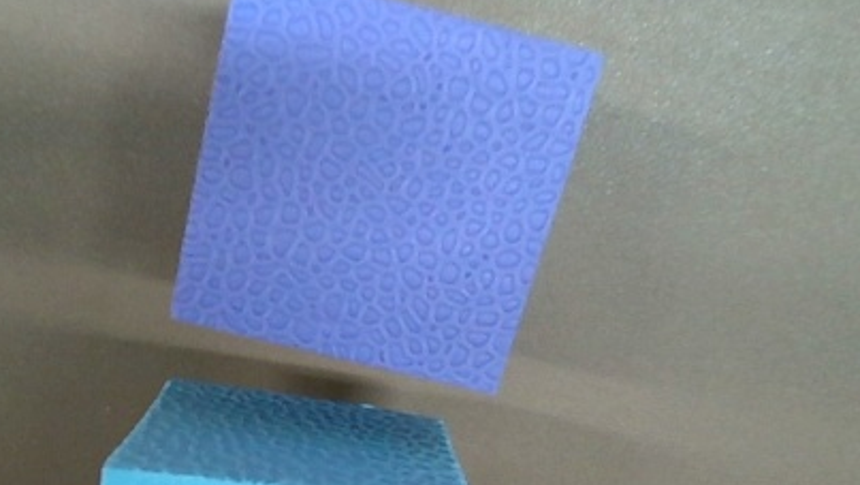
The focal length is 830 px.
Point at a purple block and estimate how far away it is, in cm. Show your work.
Pixel: (378, 174)
Edge pixels: (335, 358), (422, 9)
Apparent span = sqrt((422 - 335)^2 + (358 - 9)^2) = 360 px
Real span ≈ 5.8 cm
Depth = focal length * real span / apparent span = 830 * 5.8 / 360 = 13.4 cm
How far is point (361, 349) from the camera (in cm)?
14.4
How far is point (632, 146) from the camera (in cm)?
18.9
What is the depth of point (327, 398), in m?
0.213
